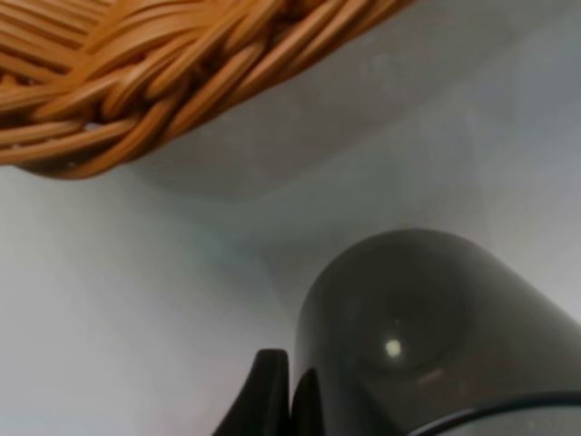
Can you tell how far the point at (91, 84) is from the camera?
83 mm.
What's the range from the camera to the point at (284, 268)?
160 mm.
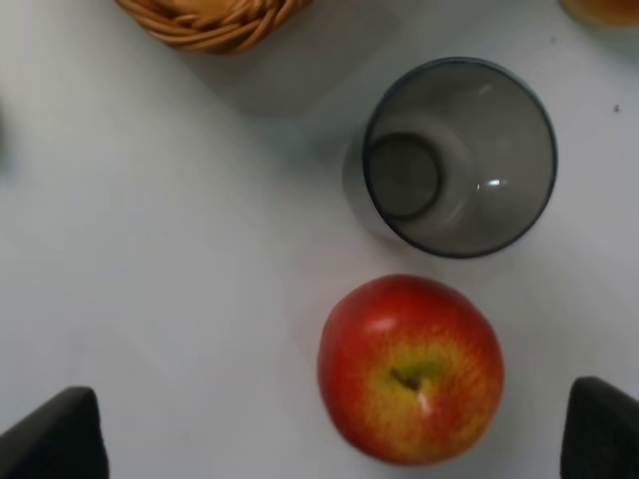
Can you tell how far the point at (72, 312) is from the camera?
288 mm.
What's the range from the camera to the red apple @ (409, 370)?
235 mm.
